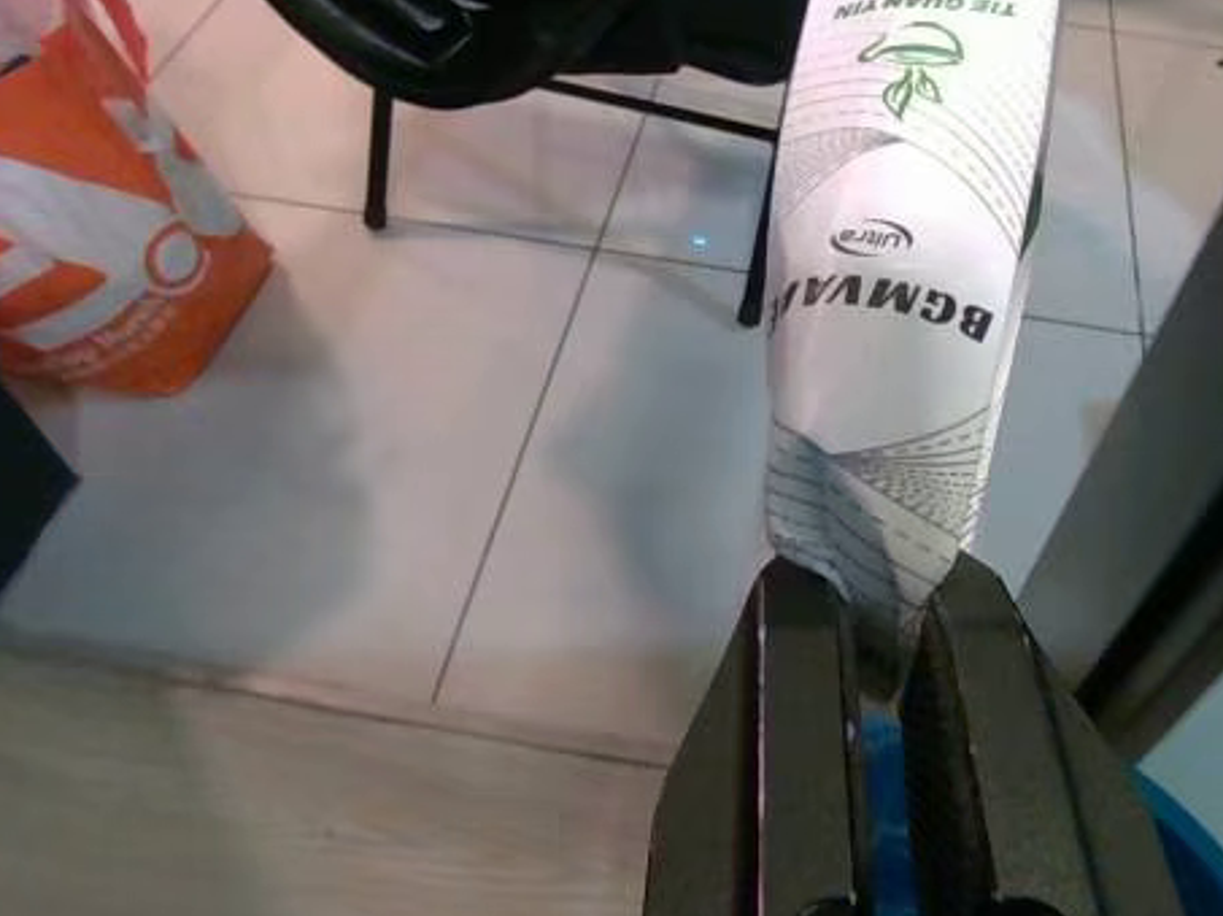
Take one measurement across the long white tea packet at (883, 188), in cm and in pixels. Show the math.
True span ≈ 2.4 cm
Endpoints: (773, 174), (1030, 208)
Apparent span = √((1030 − 773)² + (208 − 174)²) = 259 px
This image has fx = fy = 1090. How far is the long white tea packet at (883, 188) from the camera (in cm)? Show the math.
Distance = focal length × true span / apparent span = 1090 × 2.4 / 259 = 10.1 cm
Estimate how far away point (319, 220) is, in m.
1.12
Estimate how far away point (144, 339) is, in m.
0.92
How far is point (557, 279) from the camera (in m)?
1.10
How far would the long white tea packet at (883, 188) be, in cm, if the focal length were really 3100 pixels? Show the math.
Distance = focal length × true span / apparent span = 3100 × 2.4 / 259 = 28.7 cm
